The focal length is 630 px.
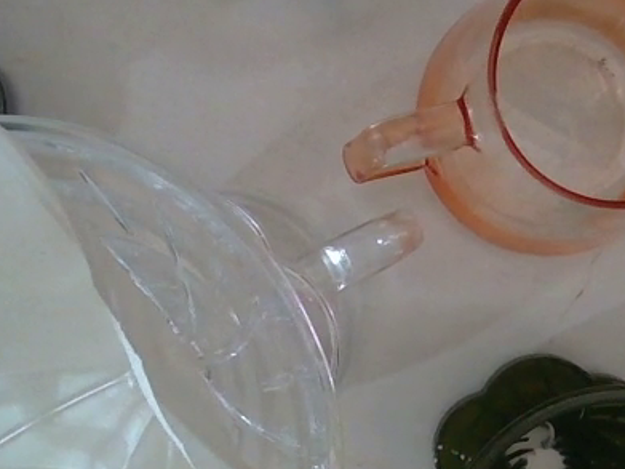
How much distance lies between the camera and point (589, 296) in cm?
25.5

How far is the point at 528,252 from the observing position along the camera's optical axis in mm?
258

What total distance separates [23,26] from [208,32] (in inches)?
3.14

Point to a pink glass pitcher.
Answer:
(608, 88)

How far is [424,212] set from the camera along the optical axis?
0.26 m

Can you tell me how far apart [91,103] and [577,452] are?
0.25 metres

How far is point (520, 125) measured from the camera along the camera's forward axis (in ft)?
0.85

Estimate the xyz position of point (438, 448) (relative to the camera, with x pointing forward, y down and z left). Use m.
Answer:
(0.253, 0.089, -0.053)

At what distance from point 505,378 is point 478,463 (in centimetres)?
7.6

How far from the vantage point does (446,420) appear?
25.3 cm

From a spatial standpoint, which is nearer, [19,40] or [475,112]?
[475,112]

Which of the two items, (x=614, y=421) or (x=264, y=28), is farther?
(x=264, y=28)

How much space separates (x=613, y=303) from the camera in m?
0.25

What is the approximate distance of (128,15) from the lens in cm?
27.4

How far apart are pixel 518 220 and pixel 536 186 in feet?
0.26

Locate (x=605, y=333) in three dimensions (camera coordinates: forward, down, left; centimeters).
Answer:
(25.5, 4.1, -12.2)

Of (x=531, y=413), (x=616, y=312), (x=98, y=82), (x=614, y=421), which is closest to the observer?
(x=531, y=413)

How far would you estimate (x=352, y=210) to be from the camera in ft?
0.87
